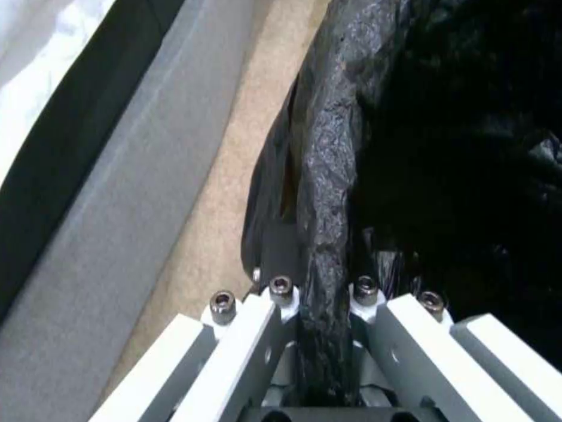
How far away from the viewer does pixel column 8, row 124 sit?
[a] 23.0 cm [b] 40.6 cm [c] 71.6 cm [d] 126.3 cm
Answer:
[a]
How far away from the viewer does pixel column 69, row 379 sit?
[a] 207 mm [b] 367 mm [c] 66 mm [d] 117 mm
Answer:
[b]
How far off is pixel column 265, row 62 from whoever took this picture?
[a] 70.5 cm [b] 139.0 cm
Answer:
[a]
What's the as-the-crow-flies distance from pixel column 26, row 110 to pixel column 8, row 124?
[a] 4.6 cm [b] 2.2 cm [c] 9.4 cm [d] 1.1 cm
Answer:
[b]
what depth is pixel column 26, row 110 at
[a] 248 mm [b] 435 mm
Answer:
[a]
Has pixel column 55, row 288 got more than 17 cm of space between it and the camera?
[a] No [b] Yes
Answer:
[b]
